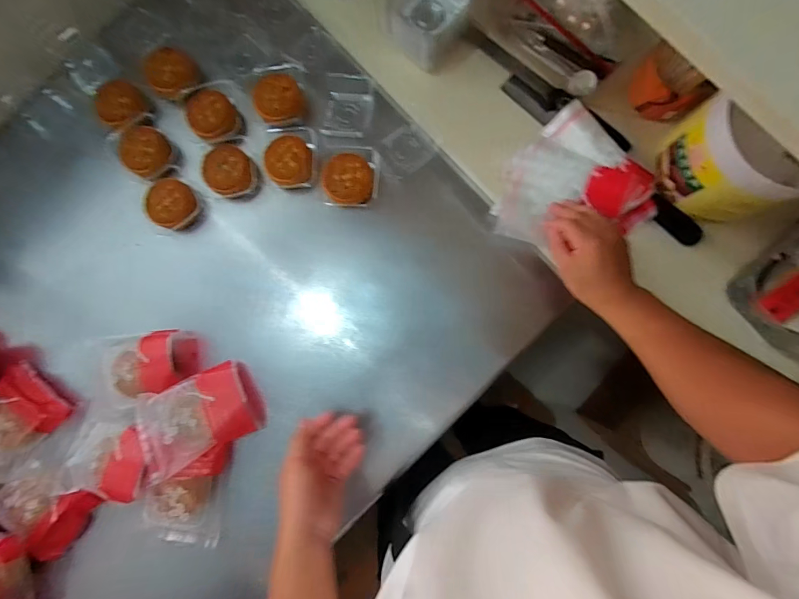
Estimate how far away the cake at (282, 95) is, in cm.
50.6
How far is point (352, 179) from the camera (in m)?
0.48
